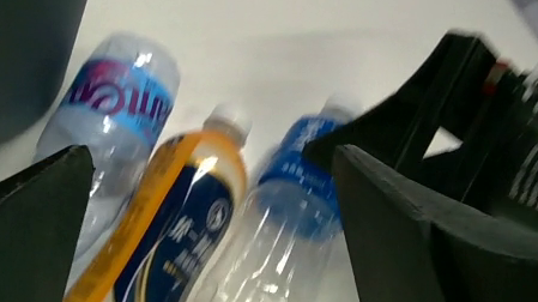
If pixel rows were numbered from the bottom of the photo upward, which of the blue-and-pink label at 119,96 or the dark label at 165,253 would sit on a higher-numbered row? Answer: The blue-and-pink label
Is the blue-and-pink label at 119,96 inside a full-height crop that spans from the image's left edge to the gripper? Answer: Yes
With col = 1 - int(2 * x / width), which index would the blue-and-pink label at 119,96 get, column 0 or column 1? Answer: Column 1
